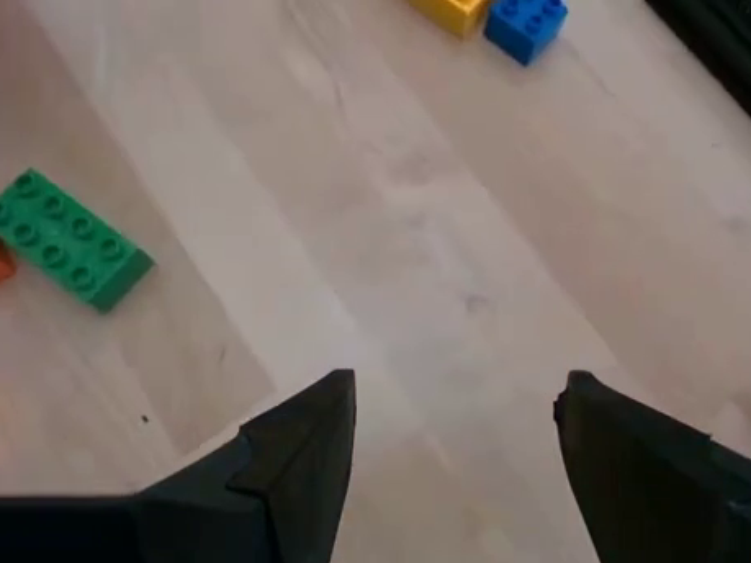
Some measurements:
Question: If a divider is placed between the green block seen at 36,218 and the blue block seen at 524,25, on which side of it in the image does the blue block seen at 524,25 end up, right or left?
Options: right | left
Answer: right

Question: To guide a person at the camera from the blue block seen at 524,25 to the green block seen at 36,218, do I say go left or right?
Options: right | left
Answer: left

